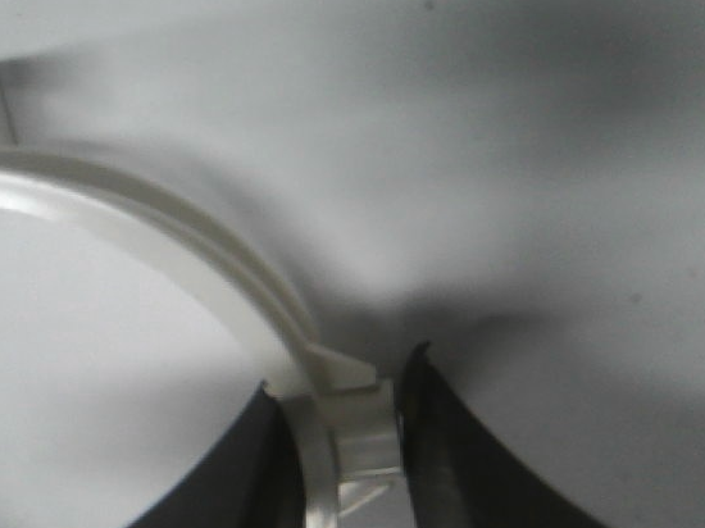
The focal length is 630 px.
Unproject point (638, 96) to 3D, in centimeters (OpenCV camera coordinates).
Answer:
(4.9, -2.9, 10.9)

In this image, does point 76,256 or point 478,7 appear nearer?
point 478,7

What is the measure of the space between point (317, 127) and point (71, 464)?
3.76 inches

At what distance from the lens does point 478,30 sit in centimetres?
11.0

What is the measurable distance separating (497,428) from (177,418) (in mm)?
67

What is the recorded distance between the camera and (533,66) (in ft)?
0.36

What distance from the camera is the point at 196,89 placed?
4.76 inches

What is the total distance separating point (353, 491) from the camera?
0.387 feet

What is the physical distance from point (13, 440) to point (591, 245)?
0.433 feet

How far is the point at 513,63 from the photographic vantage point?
111 millimetres

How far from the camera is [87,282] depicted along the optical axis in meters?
0.13

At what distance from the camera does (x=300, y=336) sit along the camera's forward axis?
0.378 ft

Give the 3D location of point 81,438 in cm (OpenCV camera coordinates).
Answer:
(-6.1, 3.9, 14.3)

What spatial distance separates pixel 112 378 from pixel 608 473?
104mm

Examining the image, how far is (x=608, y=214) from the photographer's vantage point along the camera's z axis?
11.4 centimetres

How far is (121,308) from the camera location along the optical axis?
0.13 meters

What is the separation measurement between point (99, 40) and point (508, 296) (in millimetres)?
93

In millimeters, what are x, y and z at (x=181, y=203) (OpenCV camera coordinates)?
(-34, -12, 123)
